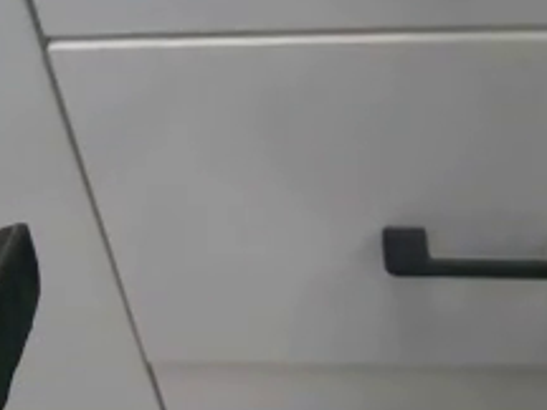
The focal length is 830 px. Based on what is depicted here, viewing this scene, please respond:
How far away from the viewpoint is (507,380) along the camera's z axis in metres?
0.48

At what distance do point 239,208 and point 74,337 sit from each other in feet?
0.48

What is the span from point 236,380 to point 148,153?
18.4cm

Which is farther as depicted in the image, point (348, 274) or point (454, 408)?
point (454, 408)

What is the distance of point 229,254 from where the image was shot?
413 millimetres

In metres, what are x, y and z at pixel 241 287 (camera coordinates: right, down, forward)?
(-0.017, 0.044, 0.432)

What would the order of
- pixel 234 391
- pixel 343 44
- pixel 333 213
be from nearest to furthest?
pixel 343 44 → pixel 333 213 → pixel 234 391

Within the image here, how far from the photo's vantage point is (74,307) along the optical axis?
17.64 inches

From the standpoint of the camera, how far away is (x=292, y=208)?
390 millimetres

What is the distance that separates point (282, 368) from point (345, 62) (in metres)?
0.22

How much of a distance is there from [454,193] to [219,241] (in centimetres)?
11.5

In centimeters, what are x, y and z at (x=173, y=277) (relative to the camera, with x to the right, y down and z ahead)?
(-5.2, 3.8, 42.8)

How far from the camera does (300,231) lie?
1.315ft

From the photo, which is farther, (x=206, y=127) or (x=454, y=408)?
(x=454, y=408)

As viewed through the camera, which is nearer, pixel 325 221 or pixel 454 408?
pixel 325 221

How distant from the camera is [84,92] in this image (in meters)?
0.35

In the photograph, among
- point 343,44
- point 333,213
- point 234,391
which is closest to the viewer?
point 343,44

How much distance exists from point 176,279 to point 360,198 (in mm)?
110

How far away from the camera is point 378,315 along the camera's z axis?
442 millimetres

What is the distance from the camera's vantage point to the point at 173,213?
39.4cm

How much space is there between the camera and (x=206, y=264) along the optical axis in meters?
0.42

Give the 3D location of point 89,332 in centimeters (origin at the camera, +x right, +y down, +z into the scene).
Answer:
(-10.4, 7.3, 46.5)

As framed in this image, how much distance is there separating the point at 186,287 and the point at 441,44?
0.617ft
